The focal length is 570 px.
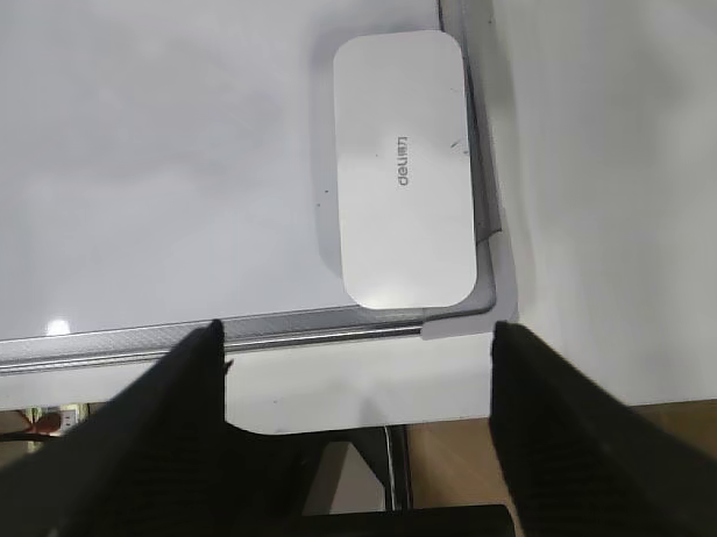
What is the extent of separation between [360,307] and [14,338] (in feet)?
0.60

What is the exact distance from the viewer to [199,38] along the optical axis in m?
0.30

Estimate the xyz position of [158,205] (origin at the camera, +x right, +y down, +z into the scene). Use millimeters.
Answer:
(-105, -33, 301)

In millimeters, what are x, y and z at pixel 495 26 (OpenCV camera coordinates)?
(72, -128, 296)

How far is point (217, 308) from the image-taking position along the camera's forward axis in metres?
0.29

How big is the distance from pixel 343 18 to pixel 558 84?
0.12m

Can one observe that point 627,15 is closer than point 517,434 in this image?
No

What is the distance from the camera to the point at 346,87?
0.26 meters

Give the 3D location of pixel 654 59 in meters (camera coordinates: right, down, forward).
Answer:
(0.151, -0.107, 0.289)

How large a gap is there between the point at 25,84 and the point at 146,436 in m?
0.30

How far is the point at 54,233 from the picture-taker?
1.002ft

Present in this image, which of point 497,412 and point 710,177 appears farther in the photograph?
point 710,177

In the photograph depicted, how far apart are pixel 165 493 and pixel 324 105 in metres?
0.24

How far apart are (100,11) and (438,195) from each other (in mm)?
215

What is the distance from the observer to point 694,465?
0.07 meters

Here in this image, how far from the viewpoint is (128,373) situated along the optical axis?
0.30 m

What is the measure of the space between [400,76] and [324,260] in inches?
3.85

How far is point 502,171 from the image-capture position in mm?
294

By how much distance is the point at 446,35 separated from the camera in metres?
0.26

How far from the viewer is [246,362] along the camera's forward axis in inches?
11.91

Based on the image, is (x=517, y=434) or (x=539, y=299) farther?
(x=539, y=299)
